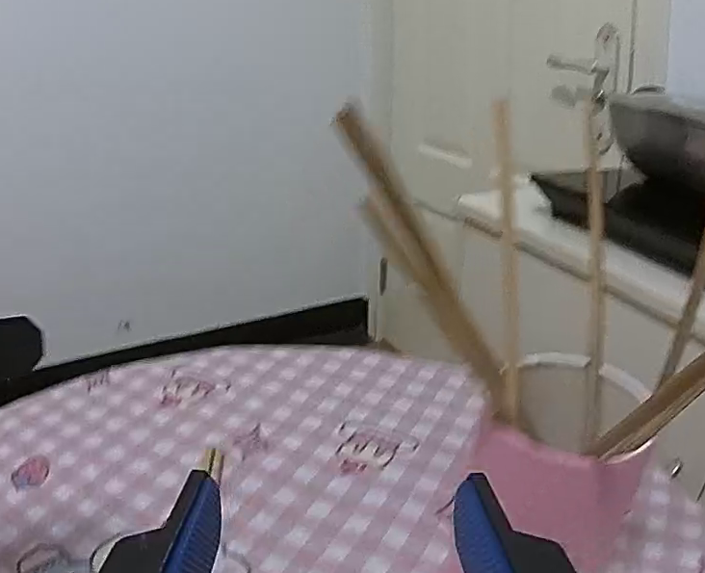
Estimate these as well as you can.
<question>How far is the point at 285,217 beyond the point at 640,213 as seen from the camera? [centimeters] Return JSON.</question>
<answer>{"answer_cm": 122.9}</answer>
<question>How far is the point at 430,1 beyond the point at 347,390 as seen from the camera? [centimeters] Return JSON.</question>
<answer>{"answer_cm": 97.4}</answer>
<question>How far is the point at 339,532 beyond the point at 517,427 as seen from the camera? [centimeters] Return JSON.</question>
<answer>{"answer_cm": 8.2}</answer>
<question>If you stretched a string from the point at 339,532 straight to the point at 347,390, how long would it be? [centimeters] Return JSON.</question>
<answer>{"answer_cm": 14.6}</answer>
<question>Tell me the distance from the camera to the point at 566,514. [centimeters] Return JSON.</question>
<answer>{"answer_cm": 21.7}</answer>
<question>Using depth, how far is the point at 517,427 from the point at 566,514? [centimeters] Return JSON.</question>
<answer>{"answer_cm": 4.2}</answer>
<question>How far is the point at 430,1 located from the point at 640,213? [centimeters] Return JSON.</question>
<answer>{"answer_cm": 110.4}</answer>
